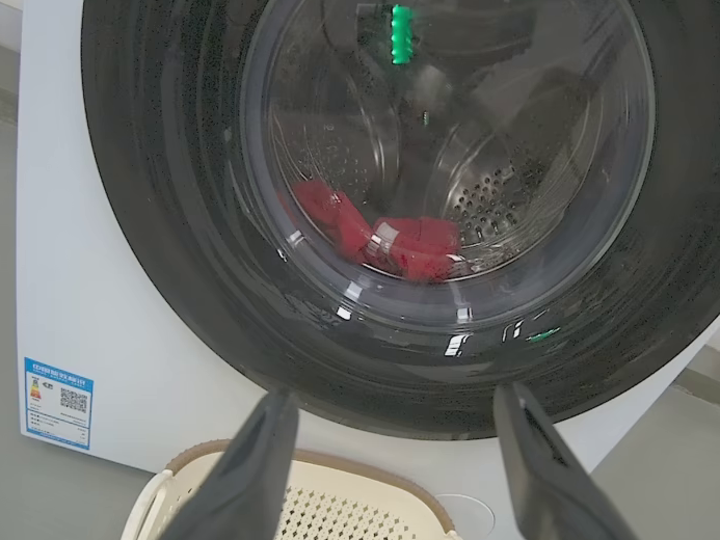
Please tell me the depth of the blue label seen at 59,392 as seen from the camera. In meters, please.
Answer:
Roughly 0.485 m.
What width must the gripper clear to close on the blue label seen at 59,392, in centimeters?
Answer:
It measures about 6.8 cm.
